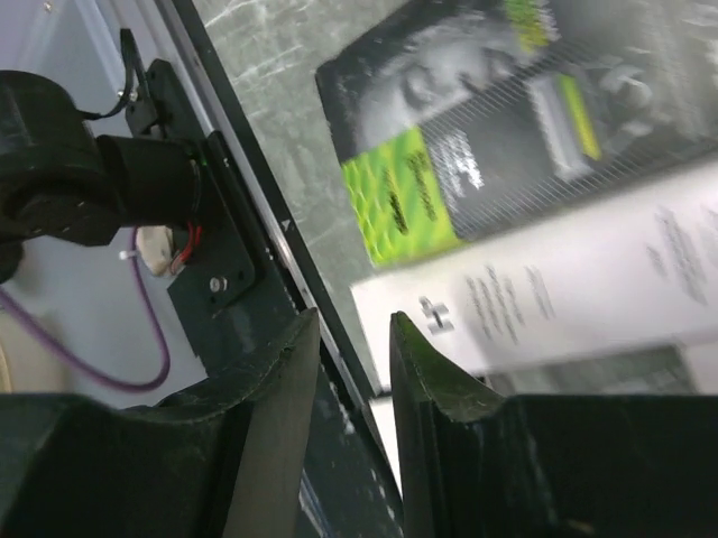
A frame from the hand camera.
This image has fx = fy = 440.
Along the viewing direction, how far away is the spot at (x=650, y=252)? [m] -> About 0.153 metres from the camera.
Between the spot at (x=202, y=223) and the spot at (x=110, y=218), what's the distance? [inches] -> About 2.9 inches apart.
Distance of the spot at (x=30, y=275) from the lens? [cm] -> I'd say 55.6 centimetres.
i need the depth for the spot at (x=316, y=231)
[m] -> It's roughly 0.284 metres from the lens.
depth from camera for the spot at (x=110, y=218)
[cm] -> Its depth is about 26.6 centimetres.
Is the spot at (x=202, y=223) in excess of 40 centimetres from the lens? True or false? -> false
